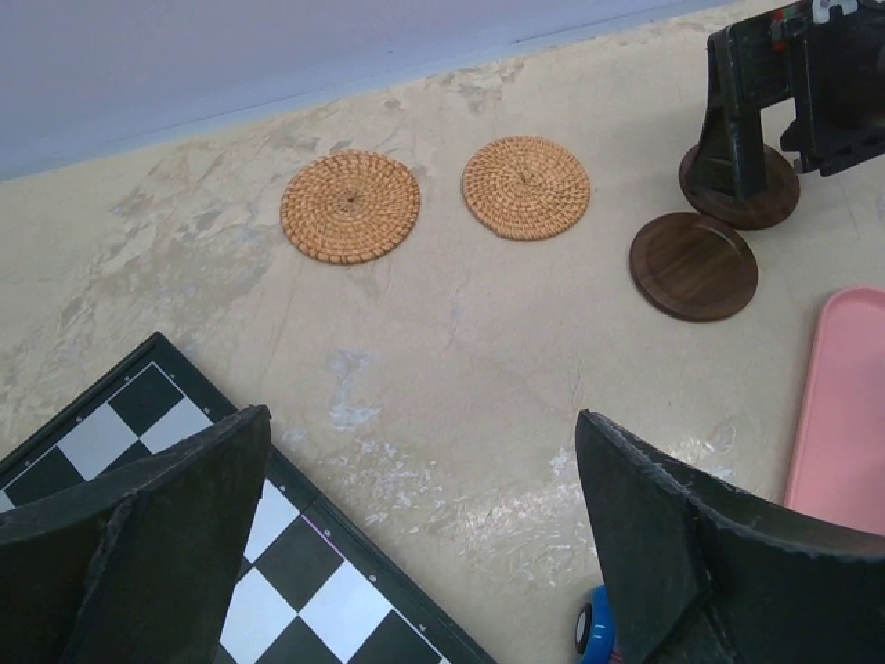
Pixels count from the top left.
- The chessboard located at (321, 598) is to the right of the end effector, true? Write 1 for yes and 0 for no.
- 0
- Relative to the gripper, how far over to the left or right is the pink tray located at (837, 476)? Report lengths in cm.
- 24.2 cm to the right, approximately.
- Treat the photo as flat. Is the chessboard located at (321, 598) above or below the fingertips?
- In the photo, the chessboard located at (321, 598) is below the fingertips.
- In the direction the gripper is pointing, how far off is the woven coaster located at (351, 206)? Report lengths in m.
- 0.269 m more.
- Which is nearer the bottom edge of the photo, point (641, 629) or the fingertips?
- Point (641, 629) is nearer the bottom of the photo than the fingertips.
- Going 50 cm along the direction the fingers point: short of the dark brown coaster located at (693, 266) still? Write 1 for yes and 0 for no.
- 0
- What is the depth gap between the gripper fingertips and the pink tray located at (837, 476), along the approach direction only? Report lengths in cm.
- 6.9 cm from the fingertips.
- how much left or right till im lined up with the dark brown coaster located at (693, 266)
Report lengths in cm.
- 18.2 cm to the right, more or less.
